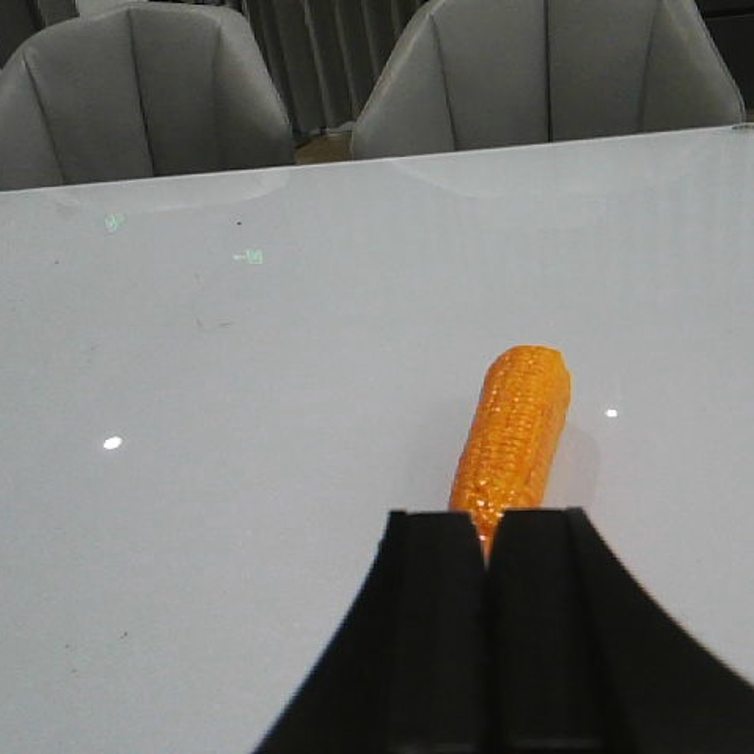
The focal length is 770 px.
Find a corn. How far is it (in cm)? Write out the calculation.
Pixel: (517, 424)
Edge pixels: (468, 435), (551, 459)
Size in pixels = √((551 − 468)² + (459 − 435)²) = 86 px
True size ≈ 4.0 cm
Depth = focal length × true size / size in pixels = 770 × 4.0 / 86 = 35.8 cm
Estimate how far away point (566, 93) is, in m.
1.009
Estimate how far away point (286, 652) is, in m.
0.308
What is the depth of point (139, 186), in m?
0.911
